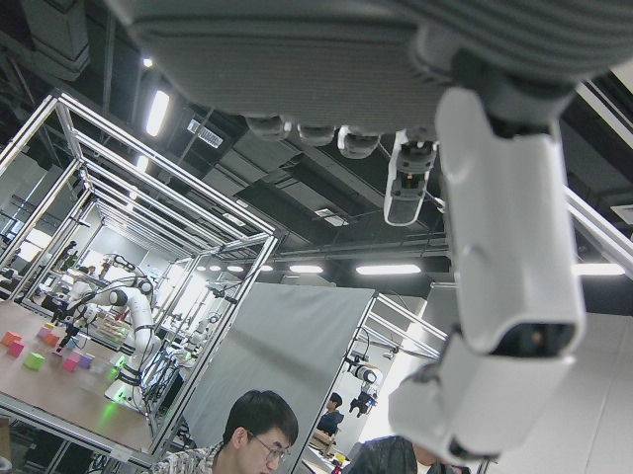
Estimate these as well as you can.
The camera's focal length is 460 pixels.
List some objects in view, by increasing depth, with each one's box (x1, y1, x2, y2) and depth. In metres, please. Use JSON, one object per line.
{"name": "eyeglasses", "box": [247, 432, 289, 463], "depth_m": 1.378}
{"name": "green cube", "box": [24, 353, 45, 370], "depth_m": 2.404}
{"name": "pink cube", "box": [7, 341, 25, 357], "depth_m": 2.470}

